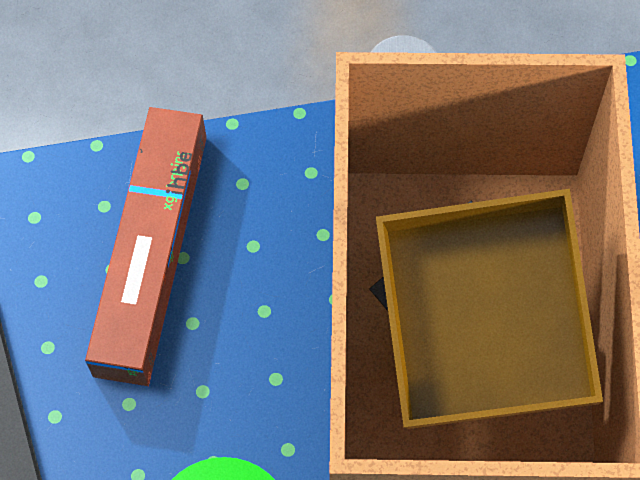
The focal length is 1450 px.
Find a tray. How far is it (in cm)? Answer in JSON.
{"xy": [488, 310], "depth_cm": 96.2}
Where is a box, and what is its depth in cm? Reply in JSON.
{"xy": [147, 248], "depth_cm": 108.9}
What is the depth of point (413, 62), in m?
1.001
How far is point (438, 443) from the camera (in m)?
1.060
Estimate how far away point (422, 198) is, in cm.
114.3
